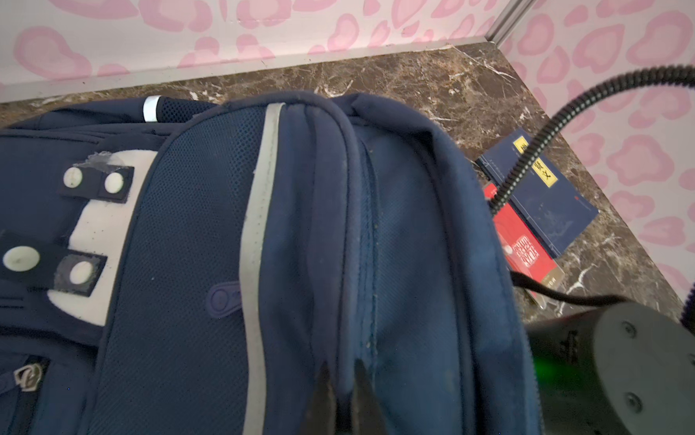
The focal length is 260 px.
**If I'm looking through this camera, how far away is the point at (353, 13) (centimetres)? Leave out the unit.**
42.5

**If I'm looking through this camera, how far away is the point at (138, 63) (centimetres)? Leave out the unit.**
33.4

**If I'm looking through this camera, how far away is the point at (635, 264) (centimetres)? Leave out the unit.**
47.1

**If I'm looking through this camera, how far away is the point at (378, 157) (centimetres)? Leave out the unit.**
12.0

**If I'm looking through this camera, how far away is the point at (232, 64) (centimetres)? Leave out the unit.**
37.4

